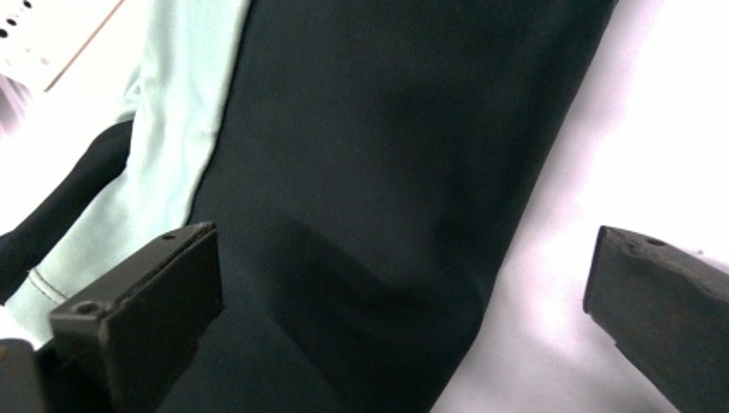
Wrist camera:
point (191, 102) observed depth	0.129m
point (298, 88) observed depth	0.108m
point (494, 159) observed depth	0.104m
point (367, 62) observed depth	0.100m
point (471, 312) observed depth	0.105m
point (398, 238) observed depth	0.100m
